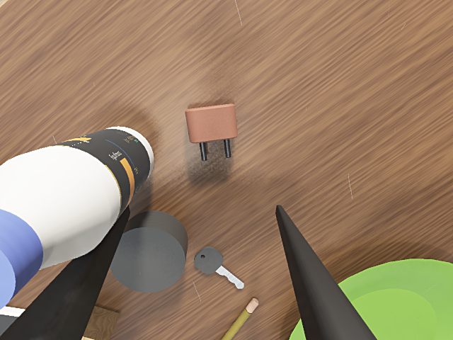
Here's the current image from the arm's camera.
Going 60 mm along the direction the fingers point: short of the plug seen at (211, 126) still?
no
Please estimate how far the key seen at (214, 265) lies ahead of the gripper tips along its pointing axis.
Approx. 1.5 cm.
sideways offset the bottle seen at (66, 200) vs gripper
4.6 cm to the left to line up with the bottle seen at (66, 200).
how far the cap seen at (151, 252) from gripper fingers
Around 5.8 cm to the cap seen at (151, 252).
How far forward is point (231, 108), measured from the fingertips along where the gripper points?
3.6 cm more.
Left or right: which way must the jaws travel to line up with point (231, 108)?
Pretty sure it's right.
